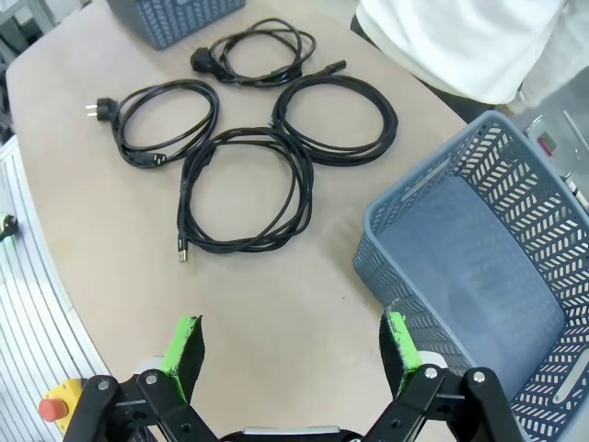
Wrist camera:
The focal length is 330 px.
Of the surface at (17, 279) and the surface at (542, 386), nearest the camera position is the surface at (542, 386).
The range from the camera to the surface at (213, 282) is 372 mm.
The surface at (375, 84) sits 469 mm from the camera.
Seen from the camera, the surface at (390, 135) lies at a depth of 425 mm.
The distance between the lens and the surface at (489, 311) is 354 mm.
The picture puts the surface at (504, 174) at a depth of 343 mm.
